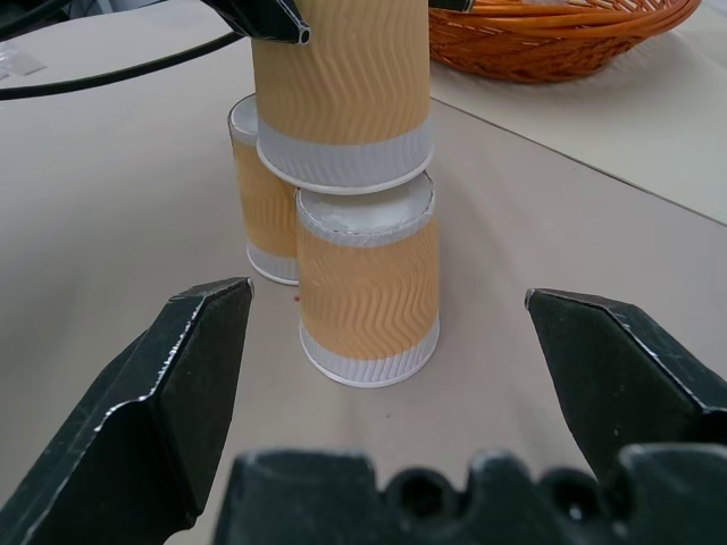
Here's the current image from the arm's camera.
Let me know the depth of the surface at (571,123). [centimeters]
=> 35.5 cm
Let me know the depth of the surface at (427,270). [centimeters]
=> 18.7 cm
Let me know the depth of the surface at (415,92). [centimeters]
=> 15.2 cm
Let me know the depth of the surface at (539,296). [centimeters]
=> 10.3 cm
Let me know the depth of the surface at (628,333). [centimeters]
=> 7.0 cm
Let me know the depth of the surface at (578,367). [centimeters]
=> 8.2 cm
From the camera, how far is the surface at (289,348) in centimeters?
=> 21.6 cm
